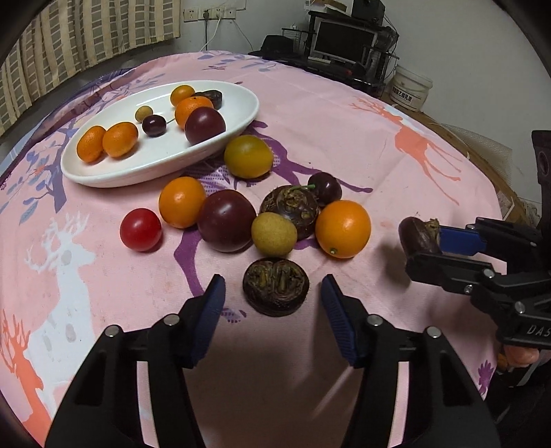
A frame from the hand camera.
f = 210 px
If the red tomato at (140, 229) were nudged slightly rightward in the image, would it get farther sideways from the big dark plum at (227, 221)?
No
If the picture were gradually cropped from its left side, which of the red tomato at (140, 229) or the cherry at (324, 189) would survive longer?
The cherry
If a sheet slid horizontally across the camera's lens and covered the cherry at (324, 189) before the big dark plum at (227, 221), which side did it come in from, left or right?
Right
